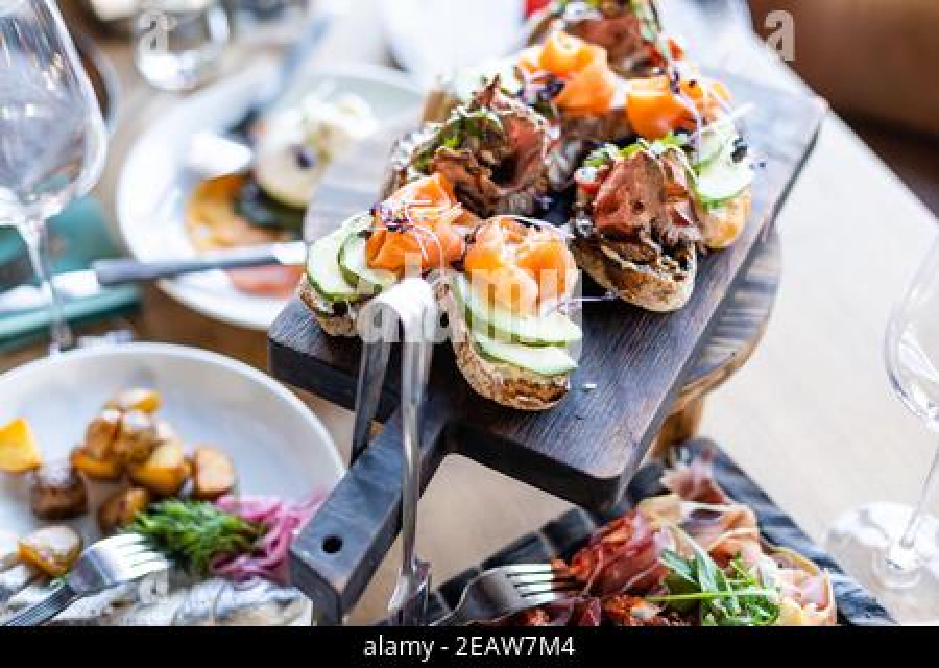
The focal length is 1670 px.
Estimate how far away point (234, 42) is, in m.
1.462
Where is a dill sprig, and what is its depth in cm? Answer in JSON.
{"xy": [195, 533], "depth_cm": 98.2}
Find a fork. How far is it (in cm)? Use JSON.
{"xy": [510, 593], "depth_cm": 92.3}
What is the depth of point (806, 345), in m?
1.214
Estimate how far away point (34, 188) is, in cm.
104.3
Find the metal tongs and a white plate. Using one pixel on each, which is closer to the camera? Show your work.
Metal tongs: at (416, 370), depth ≈ 75.1 cm
White plate: at (174, 186), depth ≈ 129.7 cm
Compare the depths: 75.1 < 129.7
Closer to the camera: metal tongs
